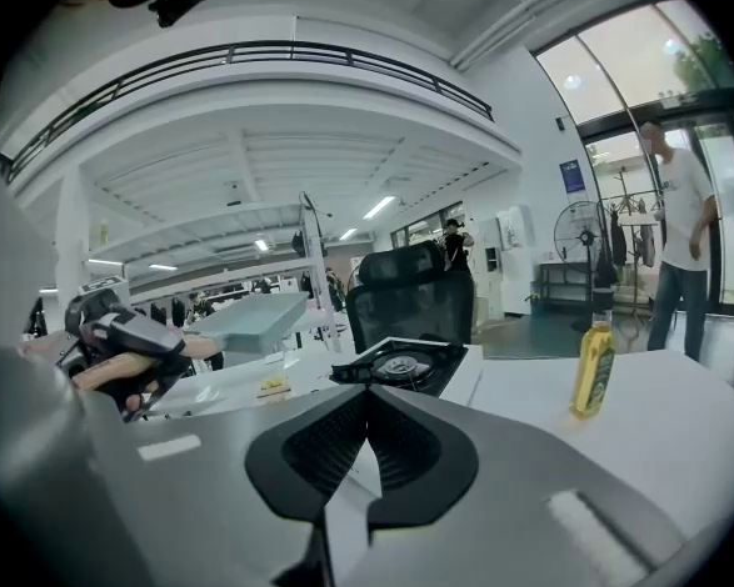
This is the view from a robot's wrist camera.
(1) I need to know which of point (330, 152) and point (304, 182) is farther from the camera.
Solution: point (304, 182)
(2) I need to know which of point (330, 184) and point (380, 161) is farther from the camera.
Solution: point (330, 184)
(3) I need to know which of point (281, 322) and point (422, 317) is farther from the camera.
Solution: point (422, 317)
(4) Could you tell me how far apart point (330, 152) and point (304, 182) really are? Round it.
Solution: roughly 0.8m
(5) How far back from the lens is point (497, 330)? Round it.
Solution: roughly 2.2m
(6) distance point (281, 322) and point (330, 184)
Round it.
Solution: roughly 3.3m
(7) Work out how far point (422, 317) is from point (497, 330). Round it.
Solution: roughly 2.2m
